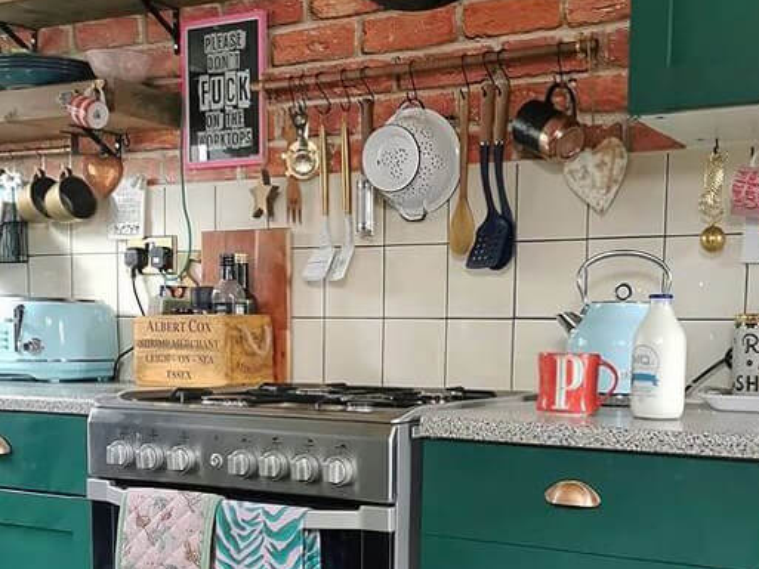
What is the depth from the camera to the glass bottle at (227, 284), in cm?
201.2
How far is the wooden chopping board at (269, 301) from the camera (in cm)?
207.6
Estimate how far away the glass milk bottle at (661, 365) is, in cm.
136.2
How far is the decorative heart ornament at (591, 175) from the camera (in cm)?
175.3
